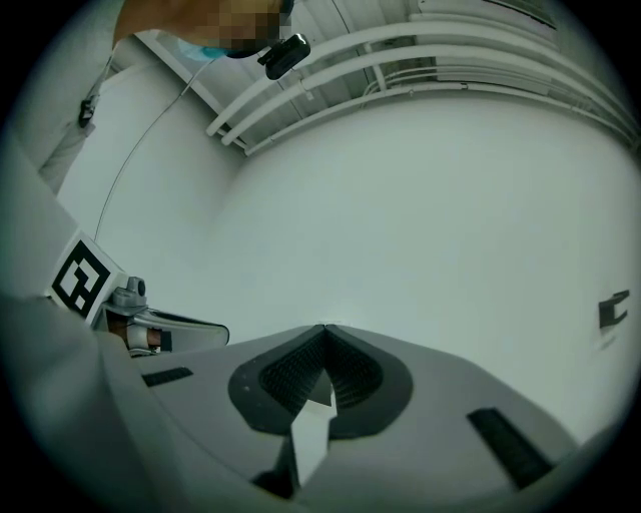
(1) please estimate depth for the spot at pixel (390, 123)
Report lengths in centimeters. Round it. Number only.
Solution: 66
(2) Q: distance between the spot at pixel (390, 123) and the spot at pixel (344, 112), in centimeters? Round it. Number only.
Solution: 48
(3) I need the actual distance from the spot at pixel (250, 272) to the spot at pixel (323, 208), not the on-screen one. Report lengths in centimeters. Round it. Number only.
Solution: 43
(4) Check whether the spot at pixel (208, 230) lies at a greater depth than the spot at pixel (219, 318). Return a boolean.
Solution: true
